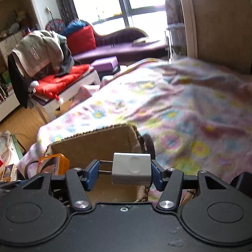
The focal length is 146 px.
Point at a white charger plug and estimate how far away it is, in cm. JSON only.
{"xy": [131, 169], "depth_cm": 11.9}
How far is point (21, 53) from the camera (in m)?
0.791
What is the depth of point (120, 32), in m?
1.618
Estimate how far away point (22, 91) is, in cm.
89.4
